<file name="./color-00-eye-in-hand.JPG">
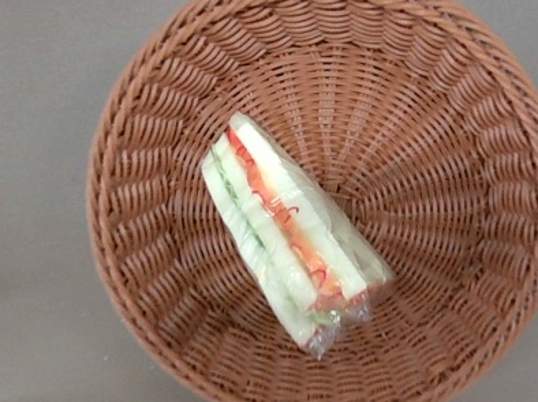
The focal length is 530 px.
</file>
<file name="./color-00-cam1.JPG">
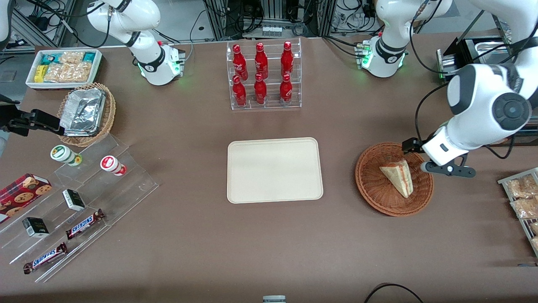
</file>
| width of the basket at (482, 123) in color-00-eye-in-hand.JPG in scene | 28.9 cm |
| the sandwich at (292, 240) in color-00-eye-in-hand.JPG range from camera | 27.9 cm |
